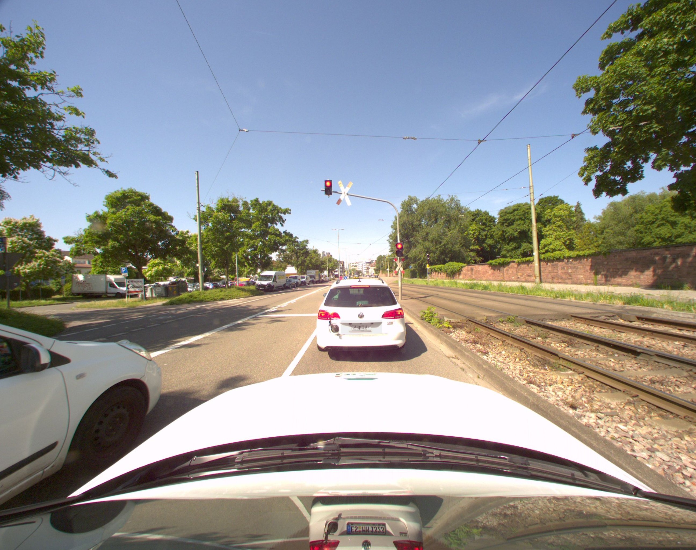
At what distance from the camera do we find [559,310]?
8.32 m

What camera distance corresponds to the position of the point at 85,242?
2075cm

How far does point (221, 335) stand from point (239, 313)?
456cm

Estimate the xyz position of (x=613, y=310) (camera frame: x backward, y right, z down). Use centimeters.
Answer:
(-807, 810, 113)

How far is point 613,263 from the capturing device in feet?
48.4

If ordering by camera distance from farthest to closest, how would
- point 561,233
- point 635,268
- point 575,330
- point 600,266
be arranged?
point 561,233 > point 600,266 > point 635,268 > point 575,330

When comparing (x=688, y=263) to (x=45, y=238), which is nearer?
(x=688, y=263)

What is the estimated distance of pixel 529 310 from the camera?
854 cm

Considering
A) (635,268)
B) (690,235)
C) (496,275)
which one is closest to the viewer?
(635,268)

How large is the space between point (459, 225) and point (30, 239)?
62000mm

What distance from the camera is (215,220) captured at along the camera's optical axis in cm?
2356

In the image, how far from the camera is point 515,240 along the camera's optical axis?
76.9 metres

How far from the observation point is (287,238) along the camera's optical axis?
109ft

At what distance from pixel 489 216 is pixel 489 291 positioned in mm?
71837

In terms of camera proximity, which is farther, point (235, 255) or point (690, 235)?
point (690, 235)

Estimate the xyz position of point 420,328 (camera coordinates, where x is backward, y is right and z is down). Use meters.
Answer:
(-7.33, 1.92, 1.53)

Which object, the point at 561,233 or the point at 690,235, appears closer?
the point at 690,235

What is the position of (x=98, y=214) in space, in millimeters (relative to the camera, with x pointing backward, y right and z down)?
(-20290, -19844, -4536)

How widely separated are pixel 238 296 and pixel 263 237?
17335mm

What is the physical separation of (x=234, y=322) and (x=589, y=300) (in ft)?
42.5

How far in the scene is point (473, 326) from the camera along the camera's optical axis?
22.1 feet

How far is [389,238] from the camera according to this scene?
59.3 m

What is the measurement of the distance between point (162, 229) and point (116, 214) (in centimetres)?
317
